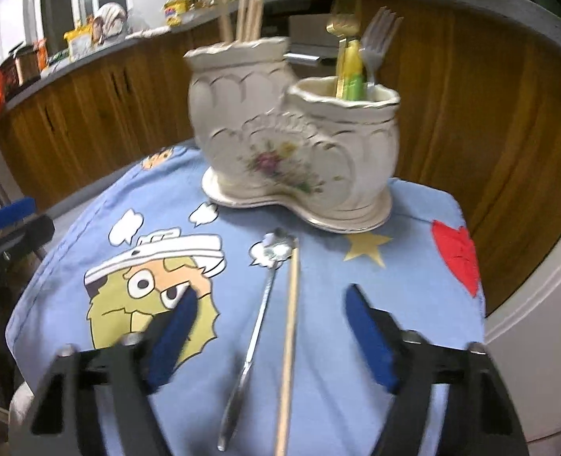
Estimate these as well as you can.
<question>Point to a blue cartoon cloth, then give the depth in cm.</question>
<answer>[329, 272], 18.5 cm</answer>
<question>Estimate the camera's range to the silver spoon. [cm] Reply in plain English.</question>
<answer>Seen from the camera, the silver spoon lies at a depth of 16.1 cm.</answer>
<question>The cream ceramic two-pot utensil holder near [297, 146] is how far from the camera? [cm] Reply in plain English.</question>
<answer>Looking through the camera, the cream ceramic two-pot utensil holder near [297, 146] is about 15.9 cm away.</answer>
